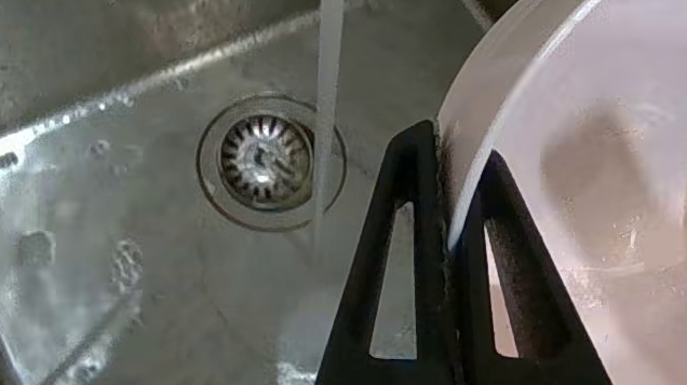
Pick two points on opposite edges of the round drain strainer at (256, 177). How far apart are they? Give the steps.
Actual size ≈ 11.0 cm
Edge pixels: (256, 97), (256, 228)
Size in pixels = 228 − 97 = 131 px
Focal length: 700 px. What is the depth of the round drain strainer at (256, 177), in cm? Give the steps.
Depth = focal length × actual size ÷ size in pixels = 700 × 11.0 ÷ 131 = 58.8 cm
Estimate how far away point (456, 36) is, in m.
0.632
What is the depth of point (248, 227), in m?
0.547
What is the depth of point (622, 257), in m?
0.186
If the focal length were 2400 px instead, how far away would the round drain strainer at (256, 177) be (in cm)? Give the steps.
Depth = focal length × actual size ÷ size in pixels = 2400 × 11.0 ÷ 131 = 201.5 cm
